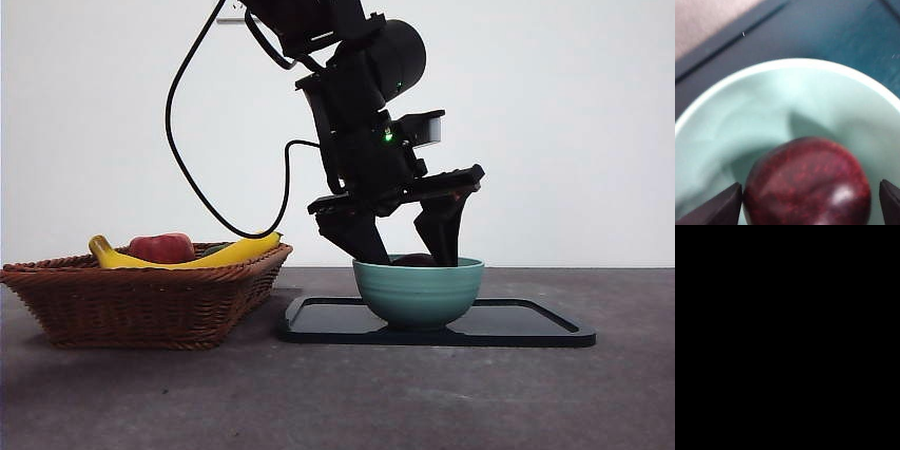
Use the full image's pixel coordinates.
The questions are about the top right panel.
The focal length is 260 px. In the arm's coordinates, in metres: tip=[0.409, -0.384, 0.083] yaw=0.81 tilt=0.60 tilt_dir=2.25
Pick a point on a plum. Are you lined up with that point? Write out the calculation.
Plum: at (807, 197)
Where the gripper would land if lowered vertically: (813, 188)
Gap right in the picture ≈ -0.005 m
Gap up in the picture ≈ -0.003 m
Picture right, in the arm's axes = (cos(yaw), sin(yaw)) = (cos(0.81), sin(0.81)) = (0.689, 0.724)
Picture up, in the arm's axes = (-sin(yaw), cos(yaw)) = (-0.724, 0.689)
Move = gap right × picture right + gap up × picture up = -0.005 × (0.689, 0.724) + (-0.003) × (-0.724, 0.689) = (-0.001, -0.006) m
Goal = tip + move = (0.409, -0.384) + (-0.001, -0.006) = (0.408, -0.390) m
Distance to move = √((-0.001)² + (-0.006)²) = 0.006 m
Lined up (within 0.02 m)? 0.006 < 0.02, so yes
